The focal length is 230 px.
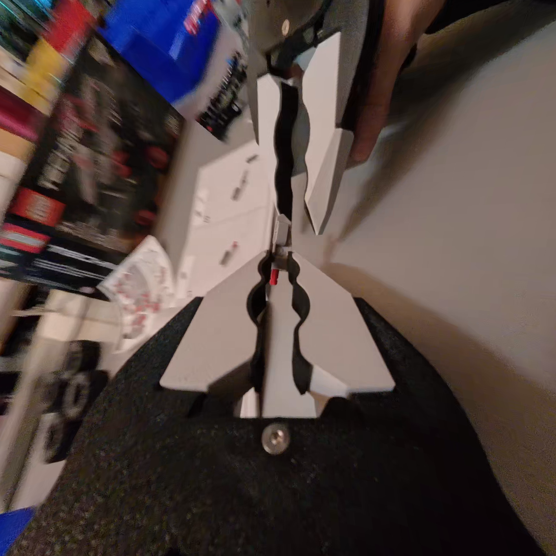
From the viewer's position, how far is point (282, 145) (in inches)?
6.61

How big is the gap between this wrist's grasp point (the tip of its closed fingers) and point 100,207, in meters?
0.272

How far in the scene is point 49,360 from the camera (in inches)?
16.30

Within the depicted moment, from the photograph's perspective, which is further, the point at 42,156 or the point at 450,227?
the point at 42,156

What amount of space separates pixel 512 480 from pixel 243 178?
11.75 inches

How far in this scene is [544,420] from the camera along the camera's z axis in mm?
104

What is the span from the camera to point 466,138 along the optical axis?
0.156m

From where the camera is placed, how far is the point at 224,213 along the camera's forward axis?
10.51 inches

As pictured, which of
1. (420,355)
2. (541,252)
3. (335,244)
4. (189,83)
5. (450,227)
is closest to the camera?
(420,355)

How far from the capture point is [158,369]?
68 millimetres

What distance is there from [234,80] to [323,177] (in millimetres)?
255

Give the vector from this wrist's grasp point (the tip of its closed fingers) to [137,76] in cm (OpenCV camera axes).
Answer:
(-19.8, -27.0, 17.8)

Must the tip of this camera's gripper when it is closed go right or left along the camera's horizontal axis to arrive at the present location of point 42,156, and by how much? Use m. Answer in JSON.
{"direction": "left", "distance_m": 0.250}

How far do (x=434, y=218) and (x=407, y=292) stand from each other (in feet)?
0.171

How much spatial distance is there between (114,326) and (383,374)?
14.68 inches

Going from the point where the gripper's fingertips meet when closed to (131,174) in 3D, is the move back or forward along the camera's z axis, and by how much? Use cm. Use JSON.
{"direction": "forward", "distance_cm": 17.0}

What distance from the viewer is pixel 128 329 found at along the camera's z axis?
1.002 ft

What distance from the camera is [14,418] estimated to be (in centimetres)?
42.4

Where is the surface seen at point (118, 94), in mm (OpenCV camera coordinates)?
(-212, -243, 310)

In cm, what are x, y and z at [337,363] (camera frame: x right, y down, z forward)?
(1.8, 2.6, 7.0)

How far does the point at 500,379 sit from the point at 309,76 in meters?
0.187

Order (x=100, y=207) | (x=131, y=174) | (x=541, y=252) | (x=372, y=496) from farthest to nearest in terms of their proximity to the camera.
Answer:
(x=131, y=174)
(x=100, y=207)
(x=541, y=252)
(x=372, y=496)

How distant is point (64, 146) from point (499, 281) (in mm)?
413

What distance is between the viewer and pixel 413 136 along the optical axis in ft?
0.575

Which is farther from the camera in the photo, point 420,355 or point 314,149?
point 314,149

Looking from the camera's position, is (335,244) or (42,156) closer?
(335,244)

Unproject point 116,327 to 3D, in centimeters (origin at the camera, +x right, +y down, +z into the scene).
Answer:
(-22.6, 6.9, 32.6)
